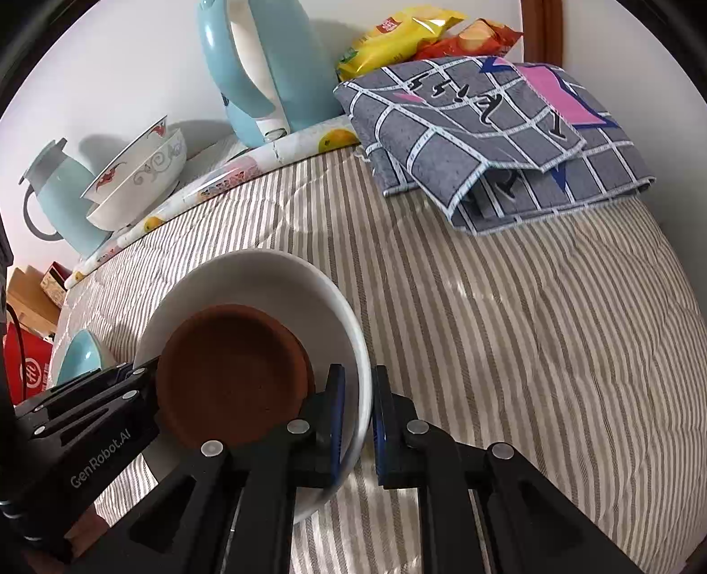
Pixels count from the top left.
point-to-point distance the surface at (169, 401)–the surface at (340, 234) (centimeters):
15.4
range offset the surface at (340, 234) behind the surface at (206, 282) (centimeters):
7.1
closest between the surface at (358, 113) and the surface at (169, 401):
surface at (169, 401)
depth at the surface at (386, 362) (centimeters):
14.5
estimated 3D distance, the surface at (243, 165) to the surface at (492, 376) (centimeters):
28.2
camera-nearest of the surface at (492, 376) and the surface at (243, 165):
surface at (492, 376)
